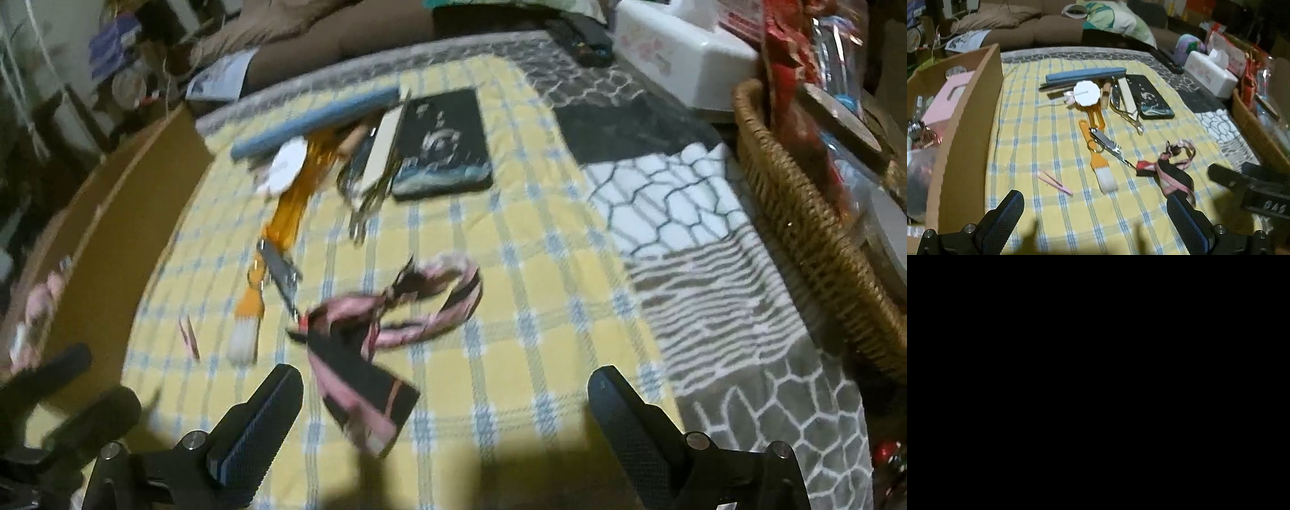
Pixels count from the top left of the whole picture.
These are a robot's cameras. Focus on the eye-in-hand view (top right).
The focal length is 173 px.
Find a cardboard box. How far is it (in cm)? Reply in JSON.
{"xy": [965, 136], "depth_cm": 13.2}
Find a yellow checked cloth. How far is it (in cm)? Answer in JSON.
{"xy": [1069, 247], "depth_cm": 14.6}
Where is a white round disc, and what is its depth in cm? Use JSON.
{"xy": [1087, 94], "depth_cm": 27.6}
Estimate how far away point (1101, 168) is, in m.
0.212
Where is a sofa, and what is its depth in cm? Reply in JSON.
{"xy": [1052, 11], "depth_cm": 105.9}
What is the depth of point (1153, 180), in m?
0.211
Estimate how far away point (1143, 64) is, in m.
0.456
